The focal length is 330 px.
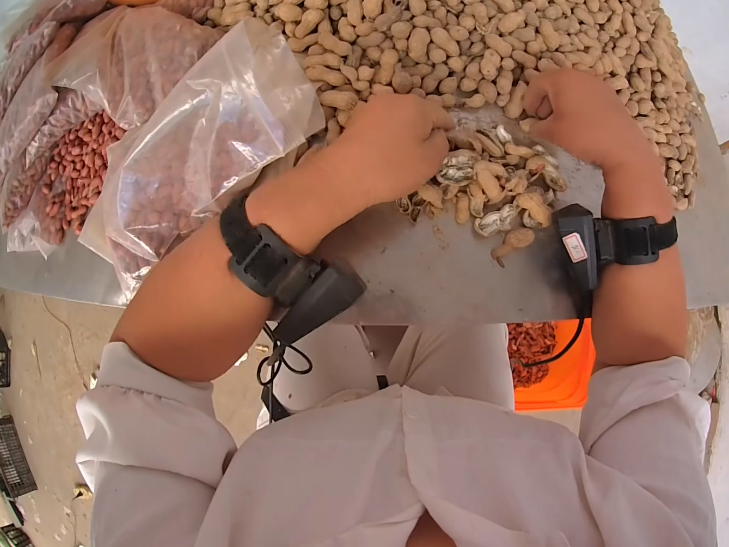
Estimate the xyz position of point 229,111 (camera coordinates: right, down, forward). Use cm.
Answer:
(-8.9, -10.0, 18.2)

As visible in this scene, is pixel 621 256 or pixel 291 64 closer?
pixel 621 256

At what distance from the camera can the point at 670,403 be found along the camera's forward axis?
160 mm

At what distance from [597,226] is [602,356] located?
12.6 cm

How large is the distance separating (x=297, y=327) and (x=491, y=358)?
1.338 feet

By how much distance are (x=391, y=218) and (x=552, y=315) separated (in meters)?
0.166

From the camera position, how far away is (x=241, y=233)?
0.190 metres

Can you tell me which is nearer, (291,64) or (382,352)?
(291,64)

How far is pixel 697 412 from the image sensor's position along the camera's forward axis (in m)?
0.140

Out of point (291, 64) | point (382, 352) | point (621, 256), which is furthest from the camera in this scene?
point (382, 352)

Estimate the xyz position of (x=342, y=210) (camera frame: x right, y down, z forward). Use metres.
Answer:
(-0.014, -0.038, 0.204)

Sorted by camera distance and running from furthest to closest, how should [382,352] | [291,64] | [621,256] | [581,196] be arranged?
[382,352] → [581,196] → [291,64] → [621,256]

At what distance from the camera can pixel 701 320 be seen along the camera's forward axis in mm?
1040

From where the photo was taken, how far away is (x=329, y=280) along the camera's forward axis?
21.7cm

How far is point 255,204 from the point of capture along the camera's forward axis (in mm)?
194

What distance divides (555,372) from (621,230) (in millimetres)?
932

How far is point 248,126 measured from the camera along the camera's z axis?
0.190 m

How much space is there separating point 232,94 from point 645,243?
303 millimetres

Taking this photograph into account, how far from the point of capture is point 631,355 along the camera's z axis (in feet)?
0.679

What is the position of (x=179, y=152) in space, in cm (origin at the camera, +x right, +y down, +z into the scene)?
(-13.7, -8.4, 20.4)

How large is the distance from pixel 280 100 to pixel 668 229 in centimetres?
33.9

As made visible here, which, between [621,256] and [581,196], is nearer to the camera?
[621,256]

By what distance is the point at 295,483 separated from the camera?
17.8 cm
